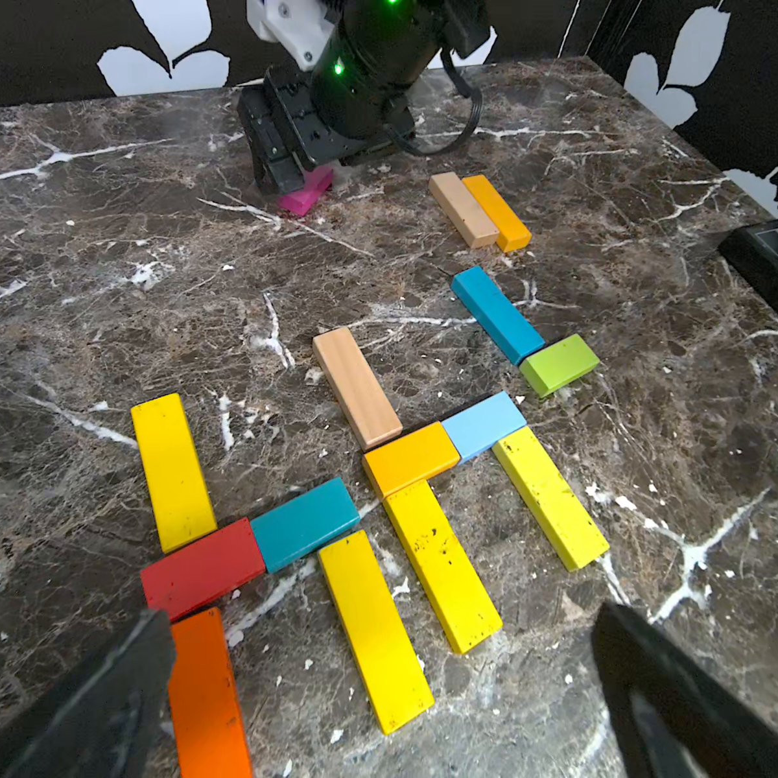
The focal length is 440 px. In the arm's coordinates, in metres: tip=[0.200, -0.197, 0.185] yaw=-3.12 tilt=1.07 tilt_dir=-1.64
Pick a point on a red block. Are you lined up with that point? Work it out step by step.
Red block: at (216, 563)
Where the gripper would land if lowered vertically: (325, 663)
Gap right in the image: about -0.063 m
Gap up in the image: about 0.043 m
Image right, in the arm's axes = (cos(yaw), sin(yaw)) = (cos(-3.12), sin(-3.12)) = (-1.000, -0.022)
Image up, in the arm's axes = (-sin(yaw), cos(yaw)) = (0.022, -1.000)
Move = gap right * image right + gap up * image up = -0.063 * (-1.000, -0.022) + 0.043 * (0.022, -1.000) = (0.064, -0.042) m
Goal = tip + move = (0.200, -0.197) + (0.064, -0.042) = (0.264, -0.239) m
Distance to move = sqrt(0.064^2 + (-0.042)^2) = 0.077 m
Lined up (within 0.02 m)? 0.077 >= 0.02, so no
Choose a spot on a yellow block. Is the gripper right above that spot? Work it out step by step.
Yellow block: at (397, 687)
Where the gripper would land if lowered vertically: (325, 663)
Gap right in the image: about 0.037 m
Gap up in the image: about -0.011 m
Image right, in the arm's axes = (cos(yaw), sin(yaw)) = (cos(-3.12), sin(-3.12)) = (-1.000, -0.022)
Image up, in the arm's axes = (-sin(yaw), cos(yaw)) = (0.022, -1.000)
Move = gap right * image right + gap up * image up = 0.037 * (-1.000, -0.022) + (-0.011) * (0.022, -1.000) = (-0.037, 0.010) m
Goal = tip + move = (0.200, -0.197) + (-0.037, 0.010) = (0.163, -0.187) m
Distance to move = sqrt((-0.037)^2 + 0.010^2) = 0.038 m
Lined up (within 0.02 m)? 0.038 >= 0.02, so no
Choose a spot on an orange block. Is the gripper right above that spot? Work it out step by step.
Orange block: at (207, 719)
Where the gripper would land if lowered vertically: (325, 663)
Gap right in the image: about -0.055 m
Gap up in the image: about -0.022 m
Image right, in the arm's axes = (cos(yaw), sin(yaw)) = (cos(-3.12), sin(-3.12)) = (-1.000, -0.022)
Image up, in the arm's axes = (-sin(yaw), cos(yaw)) = (0.022, -1.000)
Move = gap right * image right + gap up * image up = -0.055 * (-1.000, -0.022) + (-0.022) * (0.022, -1.000) = (0.055, 0.023) m
Goal = tip + move = (0.200, -0.197) + (0.055, 0.023) = (0.255, -0.174) m
Distance to move = sqrt(0.055^2 + 0.023^2) = 0.060 m
Lined up (within 0.02 m)? 0.060 >= 0.02, so no
